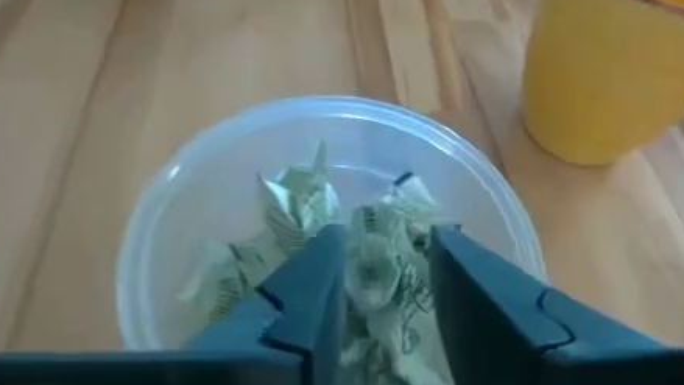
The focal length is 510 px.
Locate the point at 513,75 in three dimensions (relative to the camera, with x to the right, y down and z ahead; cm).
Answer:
(10.4, -7.1, 30.2)

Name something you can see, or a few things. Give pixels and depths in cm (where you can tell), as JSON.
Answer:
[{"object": "Stevia sachet", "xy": [370, 270], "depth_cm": 13.5}, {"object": "orange cup", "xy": [642, 36], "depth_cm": 18.6}, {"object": "clear cup", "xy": [153, 254]}]

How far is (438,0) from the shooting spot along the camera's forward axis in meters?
0.341

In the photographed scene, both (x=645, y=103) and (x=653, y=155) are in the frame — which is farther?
(x=653, y=155)

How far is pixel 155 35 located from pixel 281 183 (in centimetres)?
19.2

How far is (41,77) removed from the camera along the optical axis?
27.4 centimetres

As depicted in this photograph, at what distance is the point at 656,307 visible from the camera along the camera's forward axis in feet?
0.722

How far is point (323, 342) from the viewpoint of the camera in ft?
0.223

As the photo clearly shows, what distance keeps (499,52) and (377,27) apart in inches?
3.08

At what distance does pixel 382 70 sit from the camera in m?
0.296

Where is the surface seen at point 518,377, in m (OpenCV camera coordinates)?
(0.024, 0.025, 0.069)

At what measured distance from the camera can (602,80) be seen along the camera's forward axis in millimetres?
211

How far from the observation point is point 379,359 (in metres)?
0.124

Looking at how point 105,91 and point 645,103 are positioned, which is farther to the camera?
point 105,91

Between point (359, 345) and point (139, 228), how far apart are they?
0.205ft

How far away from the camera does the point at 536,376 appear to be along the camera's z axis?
0.212 ft

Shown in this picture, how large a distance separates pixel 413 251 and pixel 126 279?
73 millimetres
